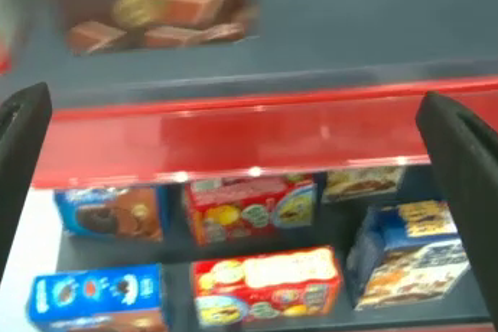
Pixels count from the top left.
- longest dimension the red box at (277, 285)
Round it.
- It's about 14 cm long.
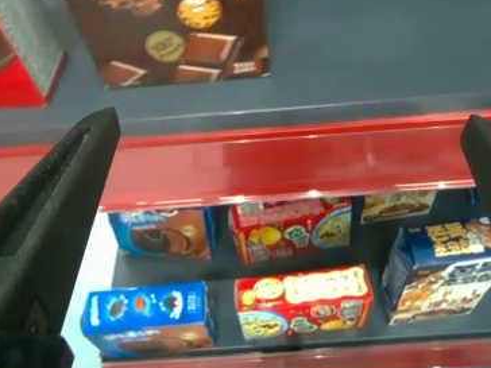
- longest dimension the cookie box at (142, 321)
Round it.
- It's about 13 cm long.
